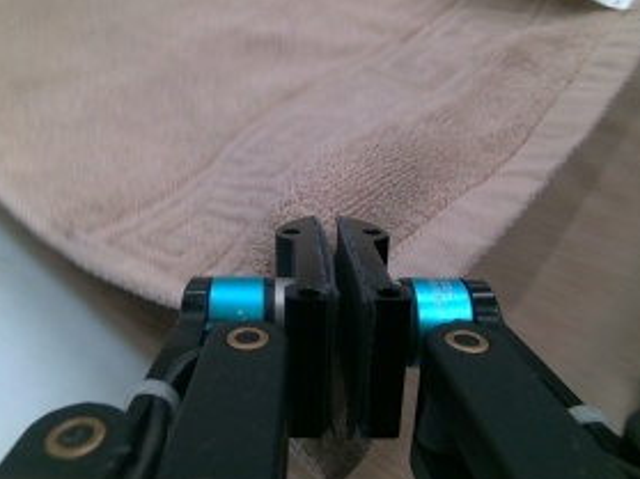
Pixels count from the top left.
How far is the spot at [141, 14] from where the picture was taken? No need to be exact. Use a full sentence.
The distance from the camera to the spot at [141, 14] is 26 cm.
How far is the spot at [1, 53] from where the picture was taken? No need to be exact. Use a full sentence.
The distance from the camera to the spot at [1, 53] is 22 cm.
How far is the spot at [329, 37] from where the picture was taken? No need to be exact. Use a full sentence.
The distance from the camera to the spot at [329, 37] is 27 cm.
How far is the spot at [21, 370] from where the picture was taken? No need to be exact. Use a full sentence.
The distance from the camera to the spot at [21, 370] is 15 cm.
How far is the spot at [207, 140] from where the picture was taken? No need to be exact. Use a full sentence.
The distance from the camera to the spot at [207, 140] is 22 cm.
How far is the spot at [315, 56] from where the picture was taken? No need to be exact. Use a full sentence.
The distance from the camera to the spot at [315, 56] is 26 cm.
In this photo, does the spot at [547, 381] lie less than 17 cm from the point the shot was taken from? Yes or no?
Yes.
I need the actual distance from the spot at [1, 53] to the spot at [207, 140], not the on-screen one. No need to be exact. Use a full sentence.
The distance of the spot at [1, 53] from the spot at [207, 140] is about 11 cm.
